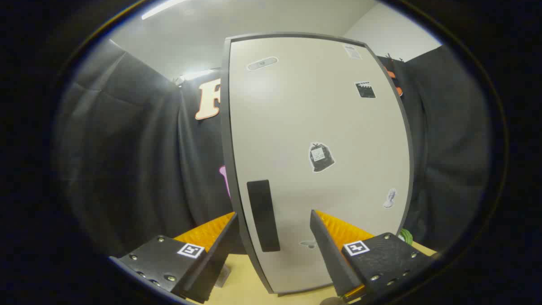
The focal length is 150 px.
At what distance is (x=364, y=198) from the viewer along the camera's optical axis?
199 mm

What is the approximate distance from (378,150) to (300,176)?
147 mm

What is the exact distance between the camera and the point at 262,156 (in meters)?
0.218

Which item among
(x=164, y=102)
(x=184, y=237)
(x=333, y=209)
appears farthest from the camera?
(x=164, y=102)

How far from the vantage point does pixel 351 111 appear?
21.2cm

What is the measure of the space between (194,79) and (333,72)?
3.040ft

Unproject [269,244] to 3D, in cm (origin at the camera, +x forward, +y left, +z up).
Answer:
(20.1, 0.4, -17.6)

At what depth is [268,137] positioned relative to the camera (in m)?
0.220

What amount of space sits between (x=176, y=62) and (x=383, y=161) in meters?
1.497

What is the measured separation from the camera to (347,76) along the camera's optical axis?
0.711 feet

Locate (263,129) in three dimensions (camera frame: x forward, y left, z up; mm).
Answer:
(222, 12, 41)

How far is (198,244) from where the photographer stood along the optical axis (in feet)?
0.256

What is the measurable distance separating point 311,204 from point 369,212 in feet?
0.377

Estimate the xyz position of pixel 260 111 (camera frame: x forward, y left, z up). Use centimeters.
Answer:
(22.5, 1.6, 7.4)

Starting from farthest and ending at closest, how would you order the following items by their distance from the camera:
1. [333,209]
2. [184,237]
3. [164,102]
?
[164,102] → [333,209] → [184,237]

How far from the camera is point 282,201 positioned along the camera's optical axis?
20.9cm

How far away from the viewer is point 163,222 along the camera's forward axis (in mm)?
513

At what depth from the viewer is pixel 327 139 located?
0.213 m

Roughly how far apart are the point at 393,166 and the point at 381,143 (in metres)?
0.056

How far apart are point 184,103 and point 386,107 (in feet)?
3.182

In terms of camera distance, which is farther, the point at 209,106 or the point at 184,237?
the point at 209,106

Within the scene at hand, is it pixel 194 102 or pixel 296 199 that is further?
pixel 194 102

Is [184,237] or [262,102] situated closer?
[184,237]
